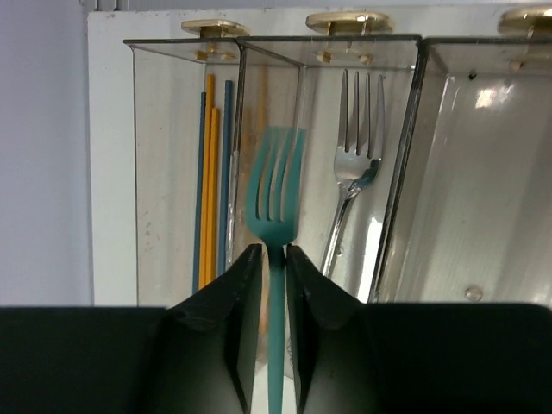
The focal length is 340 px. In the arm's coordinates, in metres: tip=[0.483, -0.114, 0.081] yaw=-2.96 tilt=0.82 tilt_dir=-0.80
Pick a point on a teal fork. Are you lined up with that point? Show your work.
Teal fork: pixel (276, 191)
Where the gripper would land if lowered straight down: (273, 253)
Gap right in the picture ~ 0.003 m
Gap up in the picture ~ 0.028 m
Picture right, in the arm's axes = (cos(yaw), sin(yaw)) = (cos(-2.96), sin(-2.96)) = (-0.984, -0.181)
Picture up, in the arm's axes = (-sin(yaw), cos(yaw)) = (0.181, -0.984)
Move = gap right * picture right + gap up * picture up = 0.003 * (-0.984, -0.181) + 0.028 * (0.181, -0.984) = (0.002, -0.028) m
Target = tip + move = (0.483, -0.114) + (0.002, -0.028) = (0.485, -0.142) m
Length of the move = sqrt(0.002**2 + (-0.028)**2) = 0.028 m
Lined up (within 0.02 m)? 0.028 >= 0.02, so no
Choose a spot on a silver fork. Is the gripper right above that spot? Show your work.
Silver fork: pixel (358, 139)
Where the gripper would land if lowered straight down: (273, 253)
Gap right in the picture ~ 0.011 m
Gap up in the picture ~ 0.049 m
Picture right, in the arm's axes = (cos(yaw), sin(yaw)) = (cos(-2.96), sin(-2.96)) = (-0.984, -0.181)
Picture up, in the arm's axes = (-sin(yaw), cos(yaw)) = (0.181, -0.984)
Move = gap right * picture right + gap up * picture up = 0.011 * (-0.984, -0.181) + 0.049 * (0.181, -0.984) = (-0.002, -0.050) m
Target = tip + move = (0.483, -0.114) + (-0.002, -0.050) = (0.481, -0.164) m
Length of the move = sqrt((-0.002)**2 + (-0.050)**2) = 0.050 m
Lined up (within 0.02 m)? 0.050 >= 0.02, so no
